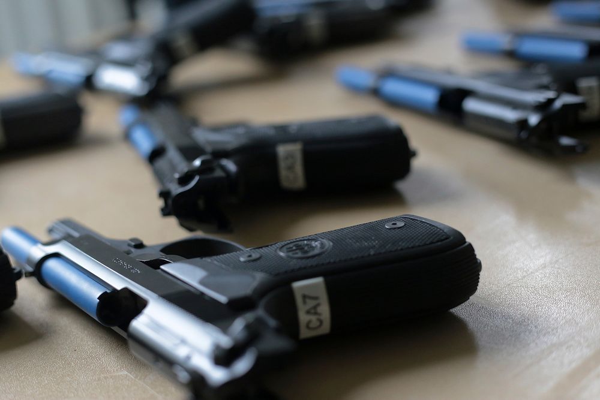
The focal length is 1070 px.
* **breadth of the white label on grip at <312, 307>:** 12 millimetres.
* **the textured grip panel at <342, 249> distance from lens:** 418 millimetres.
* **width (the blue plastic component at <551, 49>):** 15 millimetres.
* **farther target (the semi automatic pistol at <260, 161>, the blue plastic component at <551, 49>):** The blue plastic component.
